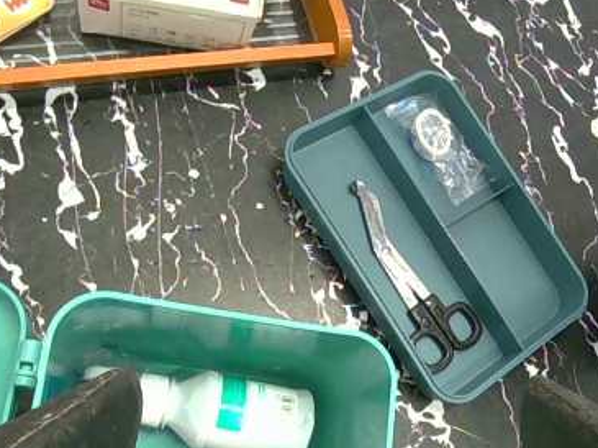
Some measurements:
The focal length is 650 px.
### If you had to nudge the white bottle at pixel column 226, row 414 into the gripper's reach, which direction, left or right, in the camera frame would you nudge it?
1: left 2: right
2

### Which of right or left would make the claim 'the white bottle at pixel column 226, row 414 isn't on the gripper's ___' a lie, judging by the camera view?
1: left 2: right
1

